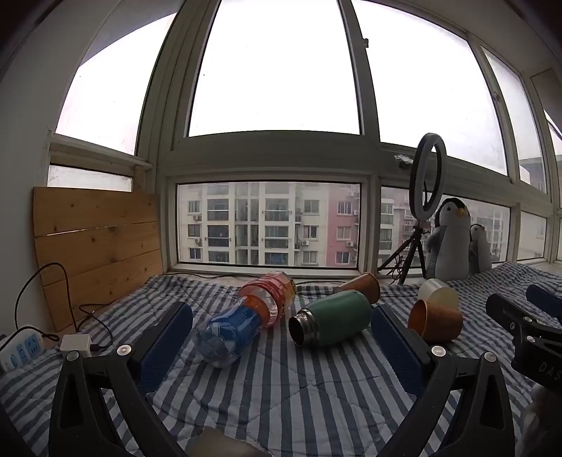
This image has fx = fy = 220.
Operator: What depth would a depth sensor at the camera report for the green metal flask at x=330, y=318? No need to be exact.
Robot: The depth is 29 centimeters.
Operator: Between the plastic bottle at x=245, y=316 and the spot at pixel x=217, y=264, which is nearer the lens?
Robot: The plastic bottle at x=245, y=316 sits closer.
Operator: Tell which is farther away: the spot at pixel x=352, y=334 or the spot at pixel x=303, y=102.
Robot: The spot at pixel x=303, y=102 lies farther out.
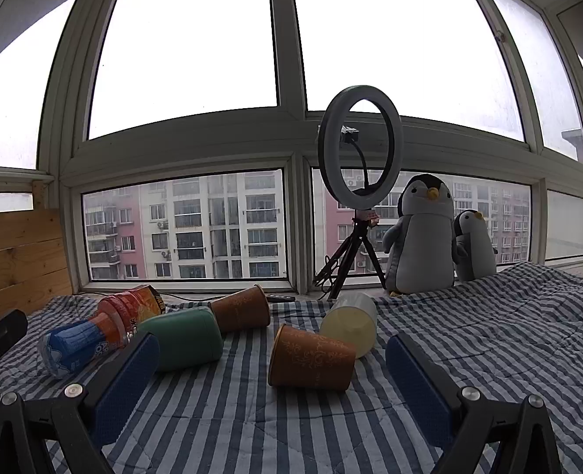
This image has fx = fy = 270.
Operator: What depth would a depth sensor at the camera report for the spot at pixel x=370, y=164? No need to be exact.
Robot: The depth is 60 centimeters.
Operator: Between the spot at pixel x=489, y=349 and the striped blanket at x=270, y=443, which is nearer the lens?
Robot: The striped blanket at x=270, y=443 sits closer.
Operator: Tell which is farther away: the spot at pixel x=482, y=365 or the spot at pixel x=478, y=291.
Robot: The spot at pixel x=478, y=291 lies farther out.
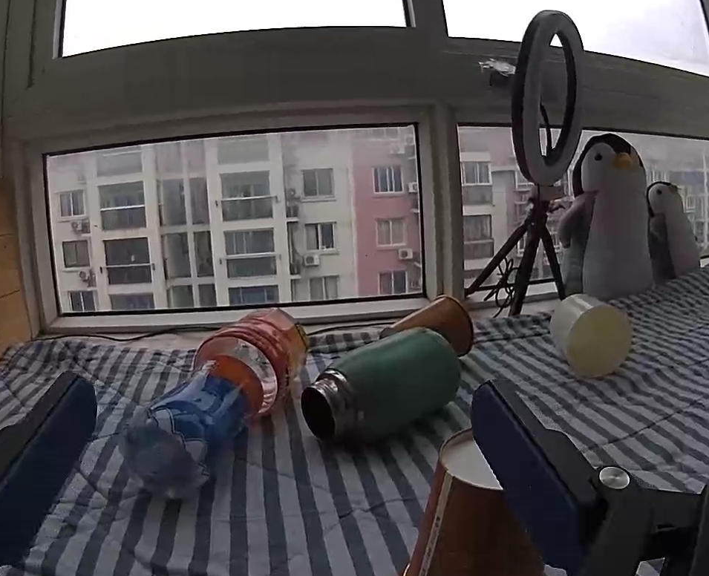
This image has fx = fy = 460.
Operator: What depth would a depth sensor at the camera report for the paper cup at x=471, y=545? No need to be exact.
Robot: The depth is 16 centimeters.
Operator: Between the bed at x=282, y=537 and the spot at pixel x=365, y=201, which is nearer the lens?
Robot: The bed at x=282, y=537 sits closer.
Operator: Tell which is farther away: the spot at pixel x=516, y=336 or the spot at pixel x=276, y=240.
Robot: The spot at pixel x=276, y=240 lies farther out.
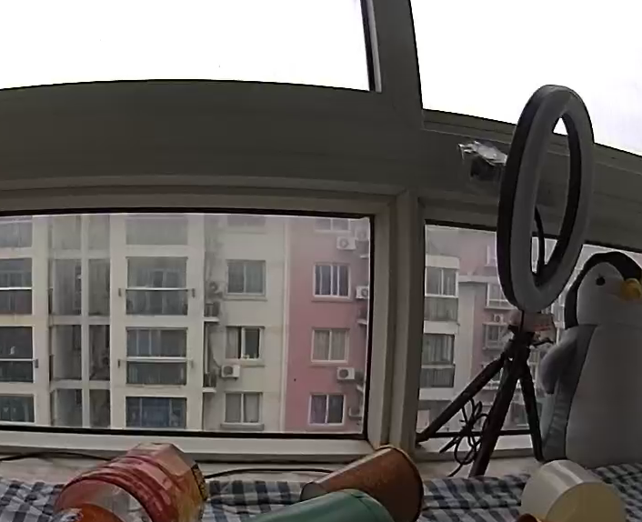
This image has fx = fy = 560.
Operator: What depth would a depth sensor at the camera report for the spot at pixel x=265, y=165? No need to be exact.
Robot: The depth is 64 centimeters.
